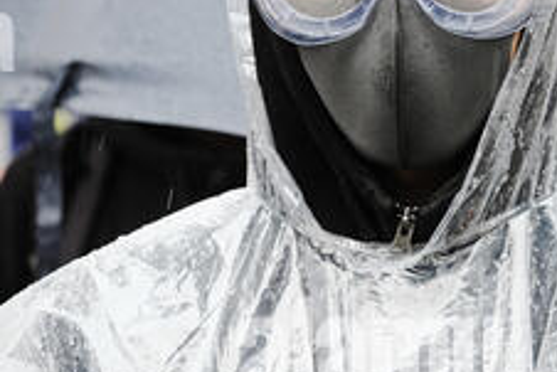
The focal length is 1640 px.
(1) The black face mask at x=407, y=84 is how far from the camera? In millimetres, please.
Solution: 890 mm
(2) What is the Euclidean distance between the spot at x=407, y=153 and the black face mask at x=407, y=84? In millimetres, please.
Solution: 38 mm
(3) What's the distance to the spot at x=407, y=153 from the camera position? In millimetres, please.
Solution: 905 mm
(4) What depth would a depth sensor at the camera report for the spot at x=368, y=321? In millimetres, please.
Solution: 905 mm
